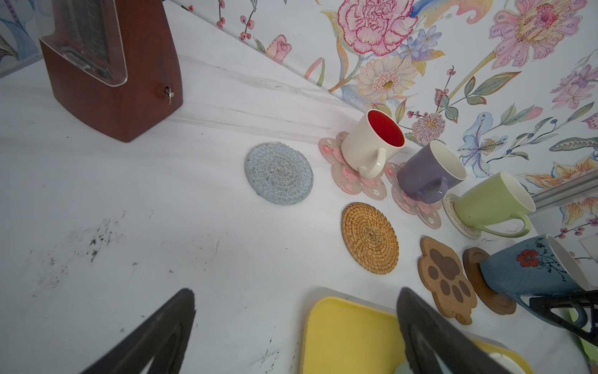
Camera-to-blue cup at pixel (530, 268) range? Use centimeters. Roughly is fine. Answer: 32 centimeters
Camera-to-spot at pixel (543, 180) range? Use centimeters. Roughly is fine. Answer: 66 centimeters
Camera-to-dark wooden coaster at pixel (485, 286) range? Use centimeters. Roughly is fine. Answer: 37 centimeters
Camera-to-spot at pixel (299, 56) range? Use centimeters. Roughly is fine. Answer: 52 centimeters
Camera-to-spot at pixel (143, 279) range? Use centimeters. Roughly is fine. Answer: 19 centimeters
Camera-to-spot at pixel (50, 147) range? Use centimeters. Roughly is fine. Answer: 21 centimeters
